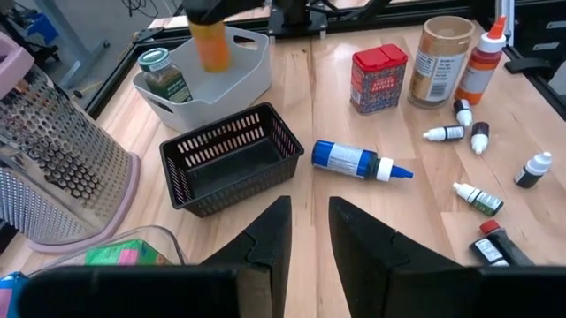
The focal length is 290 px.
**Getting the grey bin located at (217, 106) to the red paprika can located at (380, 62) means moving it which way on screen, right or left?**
Right.

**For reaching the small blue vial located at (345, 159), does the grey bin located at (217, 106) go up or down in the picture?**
Down.

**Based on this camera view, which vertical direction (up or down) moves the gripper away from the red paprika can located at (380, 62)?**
Down.

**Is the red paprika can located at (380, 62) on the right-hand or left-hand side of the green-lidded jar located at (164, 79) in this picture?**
Right.

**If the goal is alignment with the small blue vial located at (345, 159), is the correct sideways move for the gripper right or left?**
Right.

